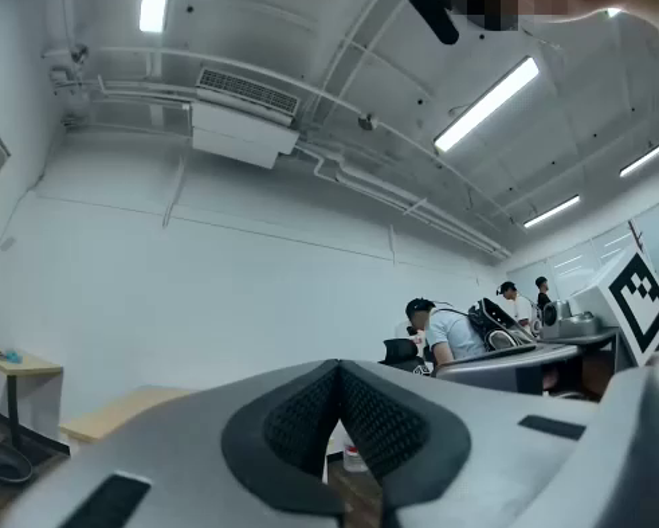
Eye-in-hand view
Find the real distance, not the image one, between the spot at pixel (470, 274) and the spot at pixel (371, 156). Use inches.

129.4in

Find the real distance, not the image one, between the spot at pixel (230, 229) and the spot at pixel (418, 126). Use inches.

108.5in

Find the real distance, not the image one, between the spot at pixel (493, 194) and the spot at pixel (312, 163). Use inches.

154.8in

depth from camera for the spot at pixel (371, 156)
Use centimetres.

233.9cm

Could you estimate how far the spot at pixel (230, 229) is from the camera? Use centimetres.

185.2cm

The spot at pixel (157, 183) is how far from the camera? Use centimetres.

161.9cm

